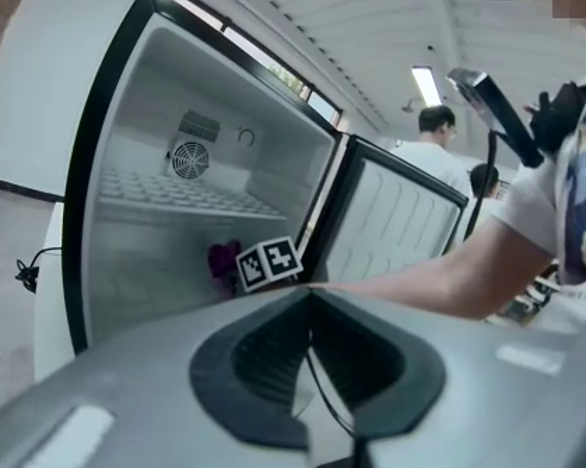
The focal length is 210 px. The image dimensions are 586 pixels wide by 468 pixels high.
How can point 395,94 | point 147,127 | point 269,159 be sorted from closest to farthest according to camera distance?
1. point 147,127
2. point 269,159
3. point 395,94

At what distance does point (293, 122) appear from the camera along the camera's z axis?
12.46 inches

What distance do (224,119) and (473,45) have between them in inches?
85.18

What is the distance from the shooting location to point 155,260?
16.95 inches

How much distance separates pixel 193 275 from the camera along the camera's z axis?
1.541 ft

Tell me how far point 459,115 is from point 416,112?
853 millimetres

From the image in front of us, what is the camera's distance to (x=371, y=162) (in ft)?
1.168

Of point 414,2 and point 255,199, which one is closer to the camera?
point 255,199

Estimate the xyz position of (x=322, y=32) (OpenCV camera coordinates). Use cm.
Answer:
(30.4, -220.2, 166.2)

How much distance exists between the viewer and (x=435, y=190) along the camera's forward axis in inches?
16.11

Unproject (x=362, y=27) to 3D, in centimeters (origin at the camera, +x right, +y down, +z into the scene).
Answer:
(66.9, -196.5, 136.1)

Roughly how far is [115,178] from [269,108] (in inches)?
9.90

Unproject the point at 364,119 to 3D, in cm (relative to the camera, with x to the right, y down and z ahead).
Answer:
(127.2, -200.4, 324.9)

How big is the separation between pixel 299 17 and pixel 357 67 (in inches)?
39.94

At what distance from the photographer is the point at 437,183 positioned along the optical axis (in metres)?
0.403

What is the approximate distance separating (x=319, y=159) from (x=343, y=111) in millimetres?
3509

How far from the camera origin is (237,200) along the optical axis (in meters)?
0.407

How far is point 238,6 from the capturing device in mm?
1310

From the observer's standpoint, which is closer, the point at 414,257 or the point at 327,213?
the point at 327,213

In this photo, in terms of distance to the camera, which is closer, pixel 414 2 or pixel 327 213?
pixel 327 213

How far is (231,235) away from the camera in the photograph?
21.12 inches

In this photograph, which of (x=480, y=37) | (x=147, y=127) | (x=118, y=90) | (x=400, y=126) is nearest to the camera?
(x=118, y=90)

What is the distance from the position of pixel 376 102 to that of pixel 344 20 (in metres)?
1.774
